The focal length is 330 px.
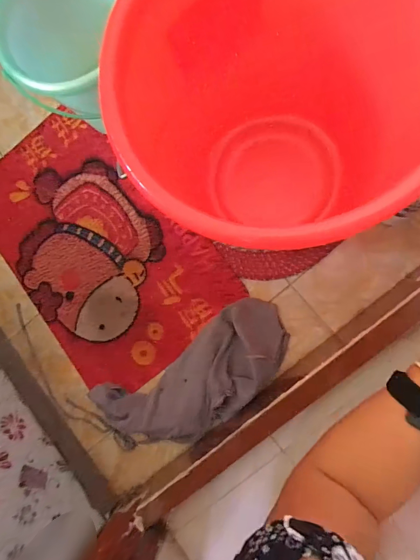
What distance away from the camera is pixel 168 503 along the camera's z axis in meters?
0.52

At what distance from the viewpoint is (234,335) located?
2.042ft

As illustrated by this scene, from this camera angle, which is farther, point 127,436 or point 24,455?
point 127,436

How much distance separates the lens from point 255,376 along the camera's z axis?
24.48 inches

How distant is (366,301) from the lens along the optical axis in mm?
604

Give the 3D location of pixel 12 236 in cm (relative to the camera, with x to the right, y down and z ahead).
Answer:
(-41.0, -9.0, 69.5)

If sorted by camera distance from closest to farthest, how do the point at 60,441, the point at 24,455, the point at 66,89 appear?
the point at 66,89 → the point at 24,455 → the point at 60,441

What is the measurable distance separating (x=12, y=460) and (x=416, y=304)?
688 millimetres

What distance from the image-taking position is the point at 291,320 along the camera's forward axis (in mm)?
626

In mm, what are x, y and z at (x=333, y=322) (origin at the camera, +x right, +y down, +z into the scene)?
(226, 79, 614)

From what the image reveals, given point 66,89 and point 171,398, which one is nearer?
point 66,89

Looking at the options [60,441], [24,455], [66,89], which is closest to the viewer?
[66,89]

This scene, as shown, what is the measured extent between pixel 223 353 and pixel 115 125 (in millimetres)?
430

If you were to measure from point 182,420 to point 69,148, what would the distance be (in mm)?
603

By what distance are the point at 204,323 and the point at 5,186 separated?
489mm

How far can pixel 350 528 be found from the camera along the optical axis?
0.28 m

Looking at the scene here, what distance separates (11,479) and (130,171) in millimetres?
528

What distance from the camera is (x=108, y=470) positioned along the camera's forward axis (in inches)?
25.36

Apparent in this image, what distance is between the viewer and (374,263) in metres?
0.60

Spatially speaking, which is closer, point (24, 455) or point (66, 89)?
point (66, 89)

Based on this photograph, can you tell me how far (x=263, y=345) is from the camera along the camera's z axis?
626 mm

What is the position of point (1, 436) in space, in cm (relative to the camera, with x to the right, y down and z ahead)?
(-35.3, 26.5, 56.8)

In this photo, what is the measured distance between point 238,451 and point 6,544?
1.152ft
